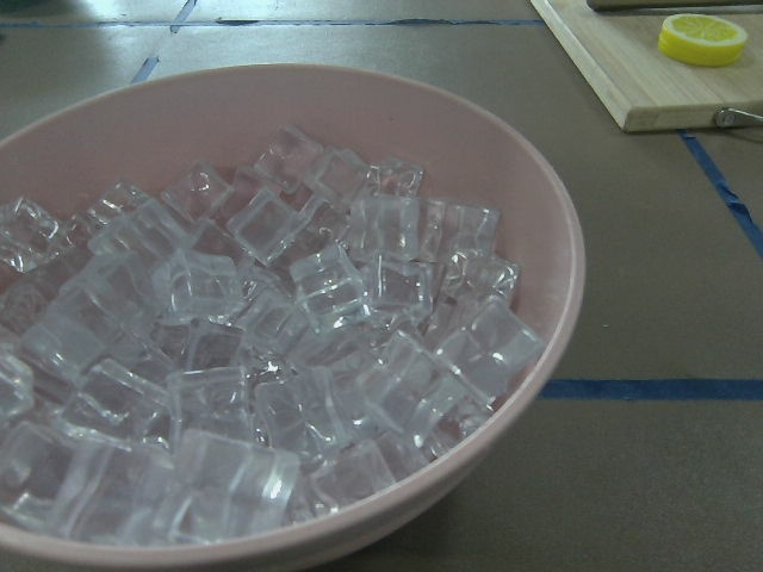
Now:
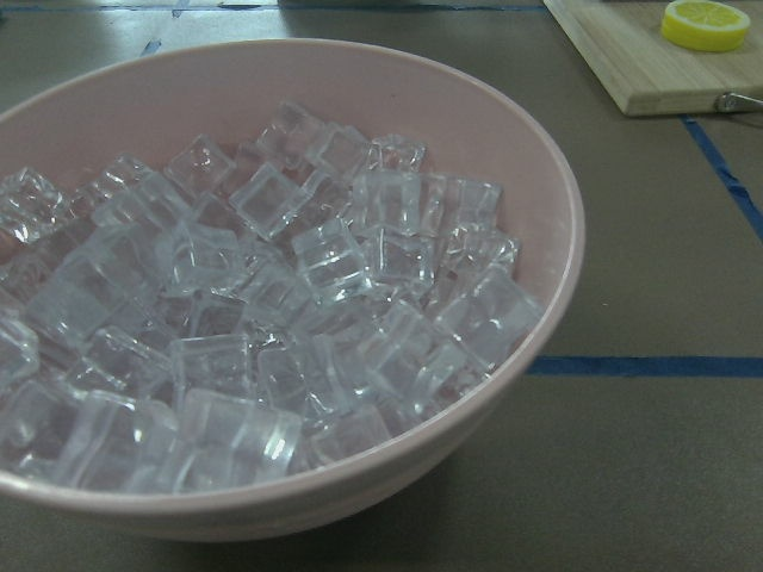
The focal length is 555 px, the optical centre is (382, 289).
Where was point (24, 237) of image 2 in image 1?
[20, 267]
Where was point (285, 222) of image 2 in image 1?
[283, 246]
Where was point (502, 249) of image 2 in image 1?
[501, 276]
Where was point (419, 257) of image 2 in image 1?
[417, 284]
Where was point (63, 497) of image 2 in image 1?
[57, 550]
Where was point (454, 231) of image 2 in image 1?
[453, 257]
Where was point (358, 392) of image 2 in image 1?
[357, 423]
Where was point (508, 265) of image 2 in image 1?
[508, 291]
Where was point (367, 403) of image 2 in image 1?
[367, 437]
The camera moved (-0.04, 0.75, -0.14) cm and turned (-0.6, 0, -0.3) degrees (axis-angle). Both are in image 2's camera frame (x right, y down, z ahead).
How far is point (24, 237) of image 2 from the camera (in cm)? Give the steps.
Match in image 1: (20, 267)
Lens distortion: small
Corrected for the turn = (20, 267) rotated by (0.6, 0, 0.3) degrees = (20, 259)
Parallax in y = 259 - 237 = 22 px
Pixels from centre = 259 - 289 = -30 px
Depth = (focal length * move down - pixels from centre * move ahead) / parallax = (555 * 0.75 - (-30) * (-0.14)) / 22 = (416.25 - 4.2) / 22 = 412.05 / 22 = 18.7 cm
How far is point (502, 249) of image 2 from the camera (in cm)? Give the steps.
Match in image 1: (501, 276)
Lens distortion: small
Corrected for the turn = (501, 276) rotated by (0.6, 0, 0.3) degrees = (501, 271)
Parallax in y = 271 - 249 = 22 px
Pixels from centre = 271 - 289 = -18 px
Depth = (focal length * move down - pixels from centre * move ahead) / parallax = (555 * 0.75 - (-18) * (-0.14)) / 22 = (416.25 - 2.52) / 22 = 413.73 / 22 = 18.8 cm
